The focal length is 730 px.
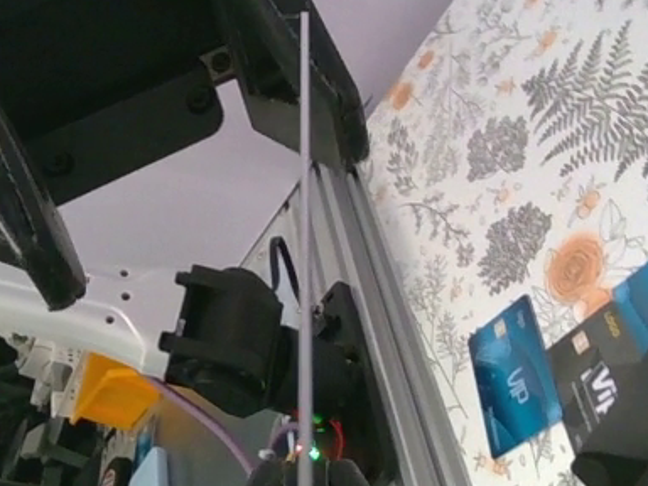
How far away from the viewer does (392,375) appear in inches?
20.15

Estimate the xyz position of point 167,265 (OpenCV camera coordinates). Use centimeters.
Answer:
(-18.6, 2.7, 85.5)

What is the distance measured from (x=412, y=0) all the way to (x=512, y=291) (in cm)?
36.4

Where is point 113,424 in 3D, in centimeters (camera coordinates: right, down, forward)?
(-28.7, 24.7, 97.8)

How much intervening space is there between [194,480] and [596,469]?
48.5 cm

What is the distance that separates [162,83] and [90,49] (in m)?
0.019

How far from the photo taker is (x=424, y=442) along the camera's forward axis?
1.504 feet

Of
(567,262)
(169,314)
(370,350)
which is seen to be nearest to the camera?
(567,262)

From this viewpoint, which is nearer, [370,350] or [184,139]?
[184,139]

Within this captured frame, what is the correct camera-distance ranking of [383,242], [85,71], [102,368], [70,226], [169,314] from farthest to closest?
[102,368] > [70,226] > [383,242] > [169,314] > [85,71]

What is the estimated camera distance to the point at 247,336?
1.581 feet

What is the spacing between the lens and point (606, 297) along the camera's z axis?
0.386m

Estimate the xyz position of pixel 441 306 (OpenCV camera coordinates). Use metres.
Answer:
(0.081, 0.044, 0.509)

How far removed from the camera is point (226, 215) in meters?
0.828

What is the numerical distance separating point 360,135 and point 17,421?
406.0 cm

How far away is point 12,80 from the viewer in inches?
6.57

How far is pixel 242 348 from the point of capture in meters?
0.477

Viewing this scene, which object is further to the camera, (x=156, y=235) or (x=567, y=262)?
(x=156, y=235)

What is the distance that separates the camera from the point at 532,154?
48.6 cm

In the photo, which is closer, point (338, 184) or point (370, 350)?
point (370, 350)

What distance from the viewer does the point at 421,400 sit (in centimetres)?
48.2

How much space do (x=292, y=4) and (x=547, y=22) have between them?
445 millimetres

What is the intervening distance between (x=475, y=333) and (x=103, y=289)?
0.241 metres
